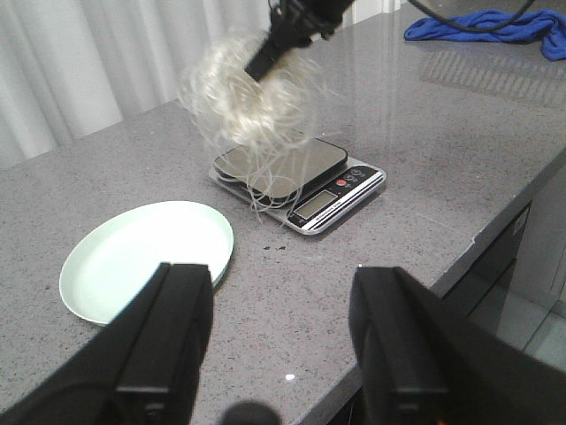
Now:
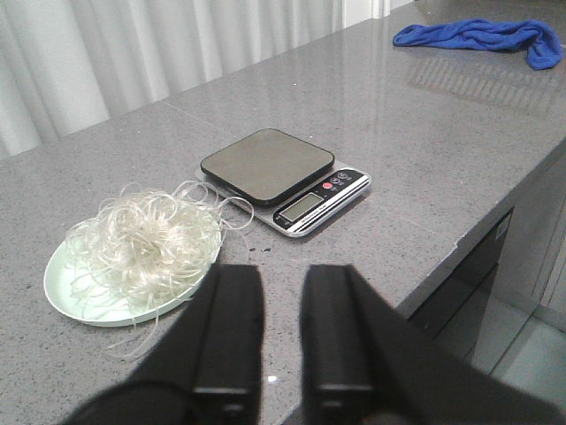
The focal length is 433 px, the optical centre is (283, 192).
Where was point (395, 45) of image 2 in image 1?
[407, 39]
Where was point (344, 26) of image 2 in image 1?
[354, 21]
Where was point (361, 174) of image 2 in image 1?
[375, 171]
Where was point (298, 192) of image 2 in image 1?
[312, 189]
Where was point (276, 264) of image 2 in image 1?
[291, 262]
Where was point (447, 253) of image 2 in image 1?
[464, 249]
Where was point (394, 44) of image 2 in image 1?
[406, 38]
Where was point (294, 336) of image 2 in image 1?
[311, 334]
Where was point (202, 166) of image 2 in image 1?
[216, 166]
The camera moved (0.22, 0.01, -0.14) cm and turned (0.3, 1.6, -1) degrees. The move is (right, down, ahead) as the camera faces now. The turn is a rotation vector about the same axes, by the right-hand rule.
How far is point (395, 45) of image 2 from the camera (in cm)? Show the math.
Same point in image 1: (407, 39)
Lens distortion: small
Corrected for the turn = (407, 39) rotated by (-0.3, -1.6, 1) degrees = (396, 45)
Disparity in x = 396 - 395 = 1 px, too small to triangulate
Estimated depth ≈ 101.4 cm
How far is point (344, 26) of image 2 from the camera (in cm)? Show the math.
Same point in image 1: (354, 21)
Lens distortion: small
Corrected for the turn = (354, 21) rotated by (-0.3, -1.6, 1) degrees = (344, 25)
Disparity in y = 25 - 26 = -1 px, too small to triangulate
Estimated depth ≈ 117.4 cm
